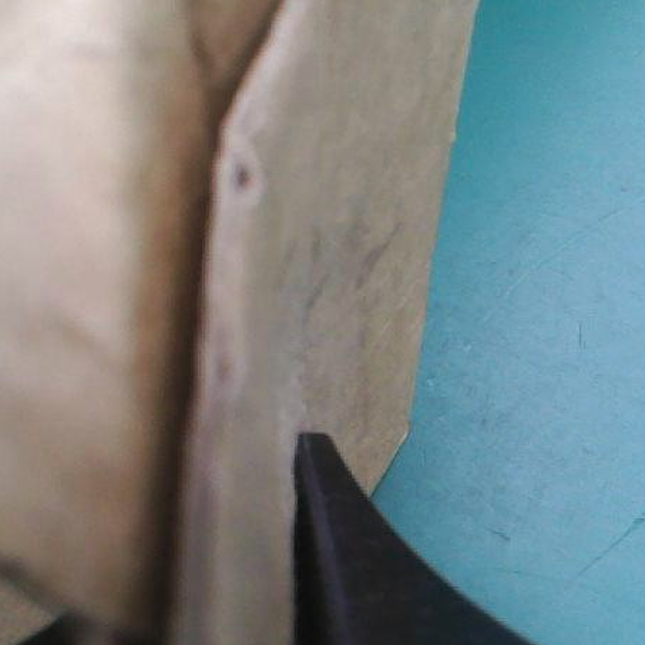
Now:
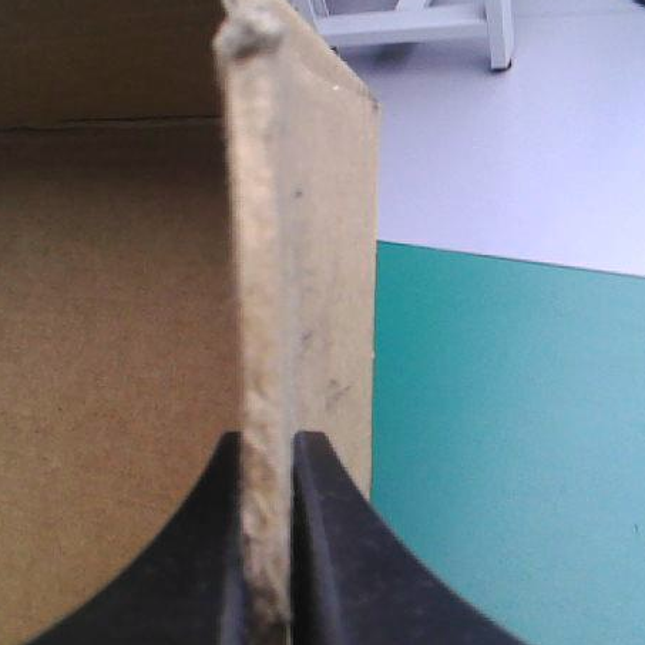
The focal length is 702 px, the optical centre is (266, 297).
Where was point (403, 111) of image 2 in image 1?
out of view
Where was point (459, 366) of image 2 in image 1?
out of view
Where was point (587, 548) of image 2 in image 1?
out of view
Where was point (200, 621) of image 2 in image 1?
on the gripper
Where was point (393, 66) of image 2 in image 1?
out of view
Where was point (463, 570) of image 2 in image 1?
[557, 105]
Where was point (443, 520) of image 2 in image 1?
[539, 20]
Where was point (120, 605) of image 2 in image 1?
on the gripper
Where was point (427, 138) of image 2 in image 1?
out of view
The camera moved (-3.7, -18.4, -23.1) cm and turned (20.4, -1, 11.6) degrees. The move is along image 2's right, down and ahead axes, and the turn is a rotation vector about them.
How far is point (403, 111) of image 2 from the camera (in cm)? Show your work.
In image 1: out of view, so can't triangulate
Estimated depth ≈ 79.0 cm
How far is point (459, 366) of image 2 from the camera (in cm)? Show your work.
In image 1: out of view, so can't triangulate
Estimated depth ≈ 57.7 cm
